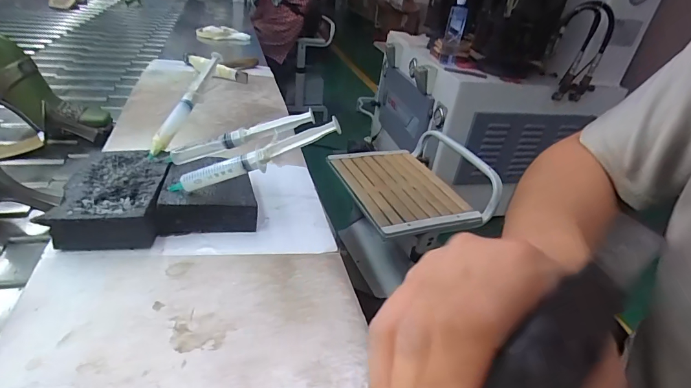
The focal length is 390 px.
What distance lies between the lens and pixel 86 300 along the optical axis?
0.921 ft

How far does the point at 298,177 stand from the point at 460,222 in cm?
56.6

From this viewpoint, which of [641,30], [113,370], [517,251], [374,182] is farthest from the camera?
[641,30]

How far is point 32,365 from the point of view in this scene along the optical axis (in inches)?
9.42

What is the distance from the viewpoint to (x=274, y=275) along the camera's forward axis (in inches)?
13.06

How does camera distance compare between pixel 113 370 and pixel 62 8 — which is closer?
pixel 113 370

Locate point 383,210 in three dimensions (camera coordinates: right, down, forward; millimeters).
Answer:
(93, 40, 946)

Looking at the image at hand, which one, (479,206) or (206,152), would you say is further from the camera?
(479,206)

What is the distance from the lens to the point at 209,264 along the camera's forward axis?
1.096 ft

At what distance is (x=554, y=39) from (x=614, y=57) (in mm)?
283

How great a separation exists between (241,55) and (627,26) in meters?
1.37

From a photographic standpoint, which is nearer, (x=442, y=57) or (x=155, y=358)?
(x=155, y=358)

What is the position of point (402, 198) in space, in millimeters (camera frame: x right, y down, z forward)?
(151, 11, 1017)

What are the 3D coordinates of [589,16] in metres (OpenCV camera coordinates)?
(0.812, -0.591, 1.283)

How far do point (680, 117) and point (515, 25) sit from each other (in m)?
1.22

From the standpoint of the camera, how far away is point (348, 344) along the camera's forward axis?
11.13 inches

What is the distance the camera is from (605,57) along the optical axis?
4.607 feet

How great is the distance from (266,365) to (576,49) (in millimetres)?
1535

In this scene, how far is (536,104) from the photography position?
58.13 inches

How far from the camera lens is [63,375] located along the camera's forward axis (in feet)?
0.78

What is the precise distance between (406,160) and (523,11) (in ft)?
2.21

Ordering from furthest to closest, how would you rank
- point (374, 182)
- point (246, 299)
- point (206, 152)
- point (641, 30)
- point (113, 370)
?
point (641, 30) > point (374, 182) > point (206, 152) > point (246, 299) > point (113, 370)

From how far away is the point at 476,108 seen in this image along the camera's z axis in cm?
140.4
